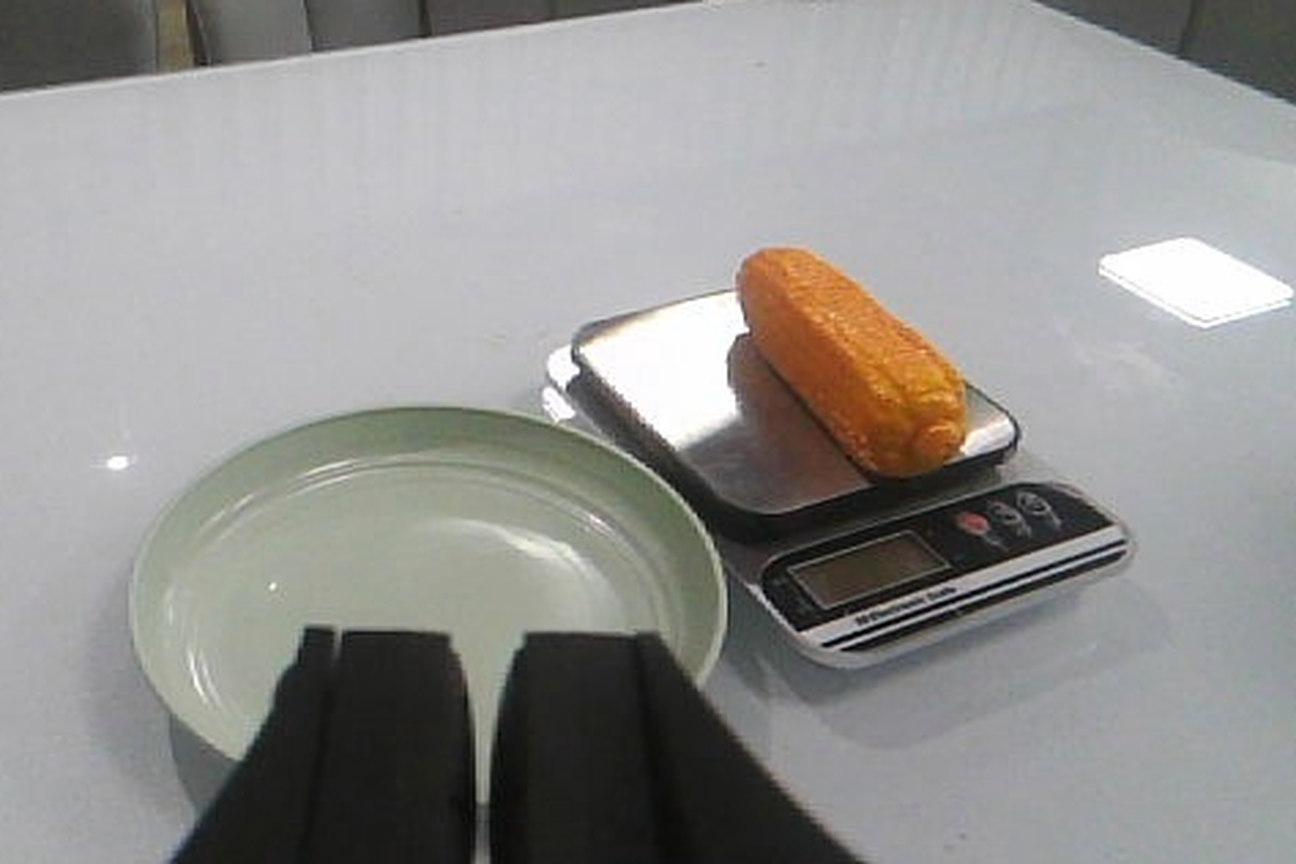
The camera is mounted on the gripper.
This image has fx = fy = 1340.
> Depth estimate for the scale at pixel <870, 567>, please. [inches] Digits only.
18
> Depth estimate for the corn at pixel <862, 370>, please. [inches] Digits only.
19
> Depth estimate for the plate at pixel <488, 529>, please. [inches] Digits only.
20
> Would a 2.4 inches slot accommodate the corn at pixel <862, 370> widthwise? Reply YES or NO.
YES
